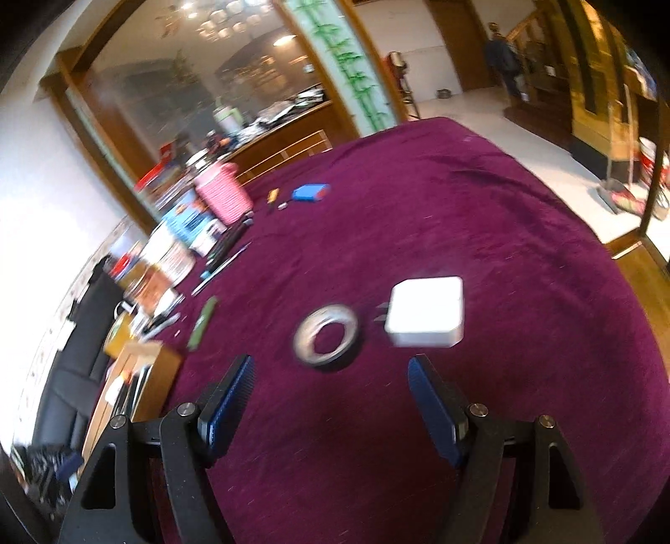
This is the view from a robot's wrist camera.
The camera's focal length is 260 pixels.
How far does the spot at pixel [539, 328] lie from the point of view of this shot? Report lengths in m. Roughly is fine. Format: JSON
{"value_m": 0.14}
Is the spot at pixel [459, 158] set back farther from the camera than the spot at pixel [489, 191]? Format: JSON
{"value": true}
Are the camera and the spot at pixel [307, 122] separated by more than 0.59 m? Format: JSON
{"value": true}
